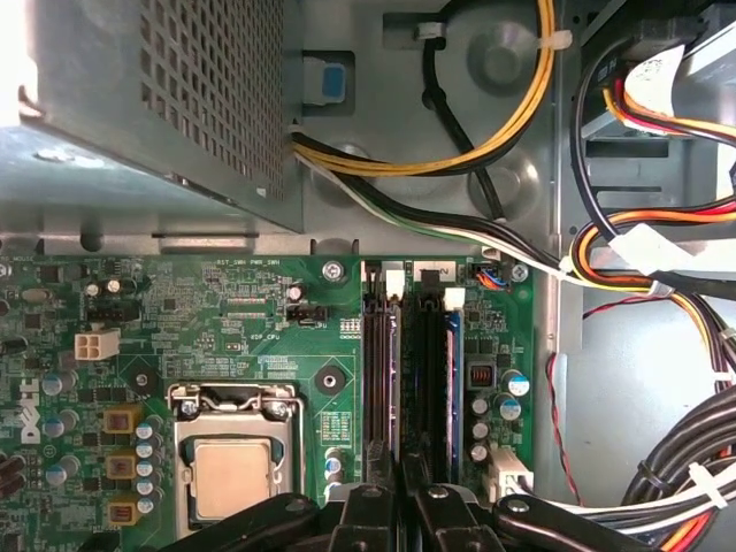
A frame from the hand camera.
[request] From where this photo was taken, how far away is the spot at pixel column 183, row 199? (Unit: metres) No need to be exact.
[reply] 0.08 m.
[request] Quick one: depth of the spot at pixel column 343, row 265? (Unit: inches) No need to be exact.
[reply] 7 in.
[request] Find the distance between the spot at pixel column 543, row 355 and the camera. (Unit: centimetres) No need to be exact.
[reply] 19 cm.
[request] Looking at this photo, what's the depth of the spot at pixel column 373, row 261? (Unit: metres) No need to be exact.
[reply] 0.18 m.
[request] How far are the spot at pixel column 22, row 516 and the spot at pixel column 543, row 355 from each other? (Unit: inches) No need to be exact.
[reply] 9 in.
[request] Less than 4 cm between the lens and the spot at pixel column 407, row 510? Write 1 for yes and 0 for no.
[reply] 0
